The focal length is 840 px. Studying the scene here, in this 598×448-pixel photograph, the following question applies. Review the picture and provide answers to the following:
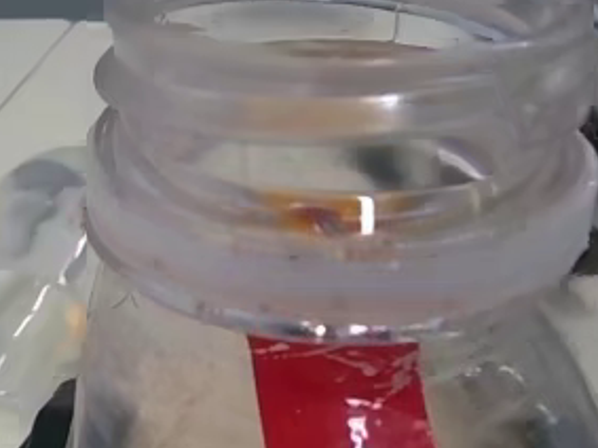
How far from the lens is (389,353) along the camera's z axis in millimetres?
63

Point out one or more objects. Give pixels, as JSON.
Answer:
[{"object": "bottle", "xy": [360, 438]}]

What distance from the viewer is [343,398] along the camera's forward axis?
0.201 ft

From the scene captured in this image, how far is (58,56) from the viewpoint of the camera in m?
0.56

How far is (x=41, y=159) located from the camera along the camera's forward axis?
10.75 inches
